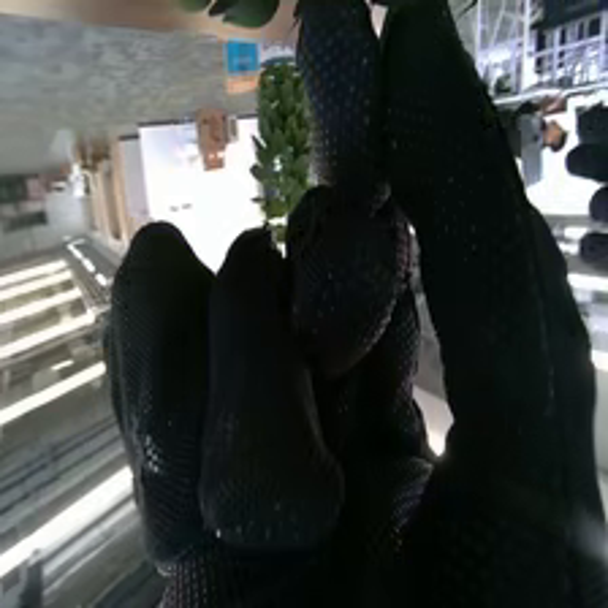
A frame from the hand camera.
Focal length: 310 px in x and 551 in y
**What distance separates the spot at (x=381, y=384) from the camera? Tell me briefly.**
Estimated at 9.5 cm.

